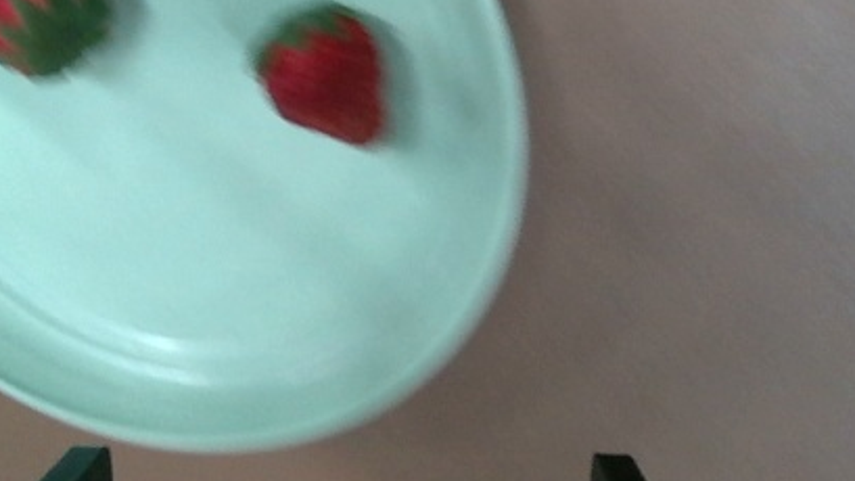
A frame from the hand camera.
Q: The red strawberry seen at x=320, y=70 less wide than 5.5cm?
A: yep
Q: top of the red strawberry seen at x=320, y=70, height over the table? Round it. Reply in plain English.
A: The top of the red strawberry seen at x=320, y=70 is 3cm above the table.
